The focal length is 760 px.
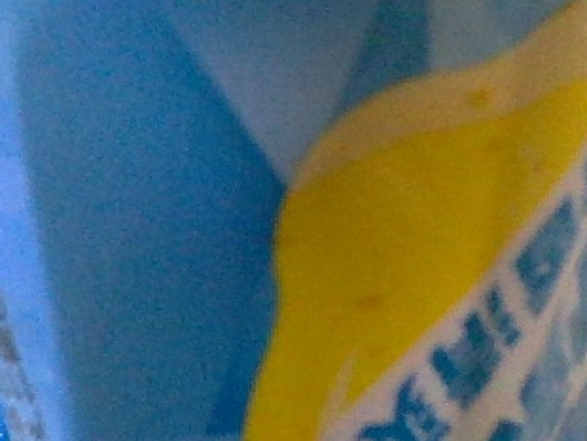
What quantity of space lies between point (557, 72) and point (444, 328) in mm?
23

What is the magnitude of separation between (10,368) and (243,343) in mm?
18

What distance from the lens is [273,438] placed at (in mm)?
61

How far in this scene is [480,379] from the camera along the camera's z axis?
0.064 m

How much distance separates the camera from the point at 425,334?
6.2 cm

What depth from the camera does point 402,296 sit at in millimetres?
61

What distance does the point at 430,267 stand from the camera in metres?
0.061

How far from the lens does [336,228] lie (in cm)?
5.9

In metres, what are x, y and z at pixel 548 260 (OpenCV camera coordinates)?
(0.022, 0.003, 0.065)

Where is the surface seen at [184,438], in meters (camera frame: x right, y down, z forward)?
(-0.009, 0.018, 0.060)

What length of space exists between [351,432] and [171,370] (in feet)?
0.051

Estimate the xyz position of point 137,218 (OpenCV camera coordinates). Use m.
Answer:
(-0.012, 0.000, 0.057)

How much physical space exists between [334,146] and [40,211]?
0.075 feet

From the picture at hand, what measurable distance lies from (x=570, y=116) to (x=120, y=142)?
0.120ft

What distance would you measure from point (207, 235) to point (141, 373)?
12 millimetres

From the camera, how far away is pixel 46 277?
5.7 centimetres

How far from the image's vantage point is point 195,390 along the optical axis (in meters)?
0.060

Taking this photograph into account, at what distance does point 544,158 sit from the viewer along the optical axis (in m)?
0.063
